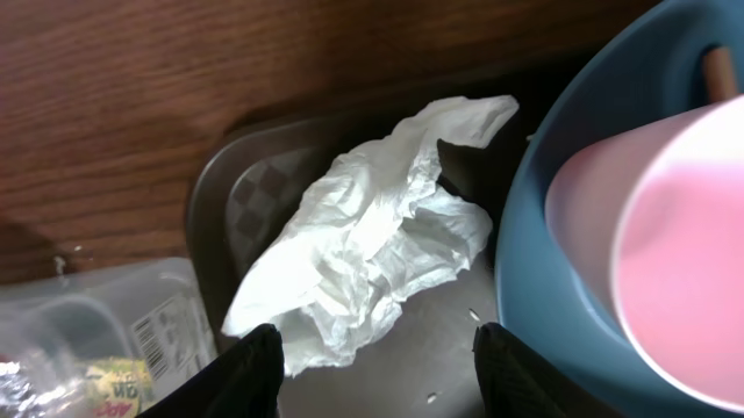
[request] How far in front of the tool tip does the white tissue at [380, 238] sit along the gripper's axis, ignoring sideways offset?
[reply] 6.6 cm.
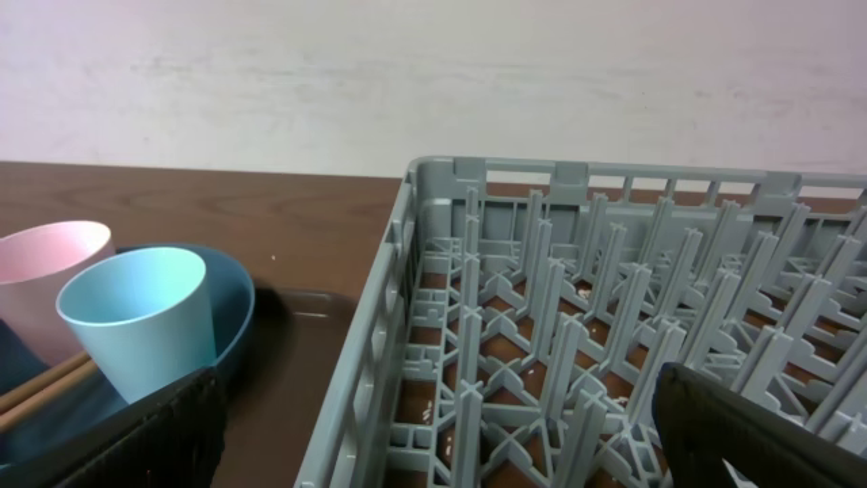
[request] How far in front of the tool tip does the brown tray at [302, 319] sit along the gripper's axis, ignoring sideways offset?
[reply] 23.0 cm.
